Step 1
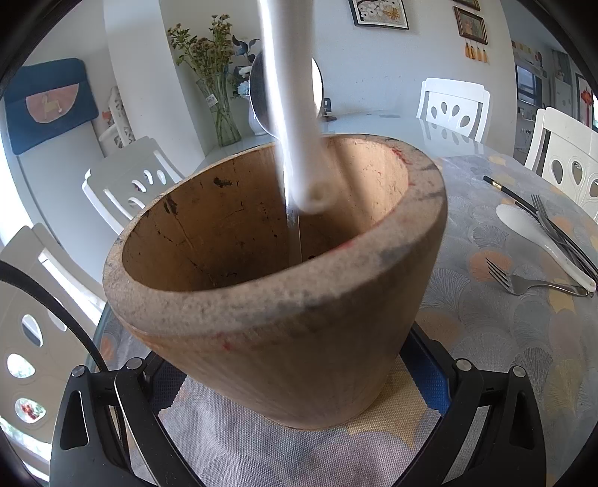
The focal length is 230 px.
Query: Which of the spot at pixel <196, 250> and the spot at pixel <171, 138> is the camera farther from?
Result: The spot at pixel <171, 138>
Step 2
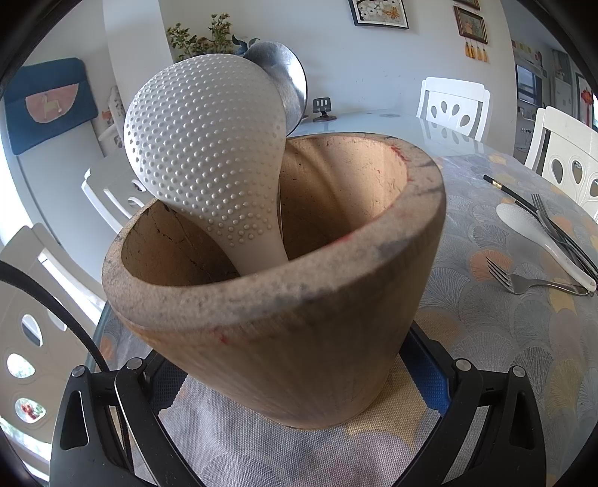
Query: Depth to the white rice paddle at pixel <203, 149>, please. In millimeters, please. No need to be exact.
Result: Approximately 70 mm
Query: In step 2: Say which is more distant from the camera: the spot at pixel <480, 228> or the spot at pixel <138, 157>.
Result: The spot at pixel <480, 228>
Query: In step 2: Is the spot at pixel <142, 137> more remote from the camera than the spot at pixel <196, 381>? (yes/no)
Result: No
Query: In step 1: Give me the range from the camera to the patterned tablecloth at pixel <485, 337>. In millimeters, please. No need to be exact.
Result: Approximately 116 mm
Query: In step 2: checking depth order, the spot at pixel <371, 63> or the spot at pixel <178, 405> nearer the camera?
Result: The spot at pixel <178, 405>
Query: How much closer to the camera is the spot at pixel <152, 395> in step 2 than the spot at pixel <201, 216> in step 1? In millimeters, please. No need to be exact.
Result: 47 mm
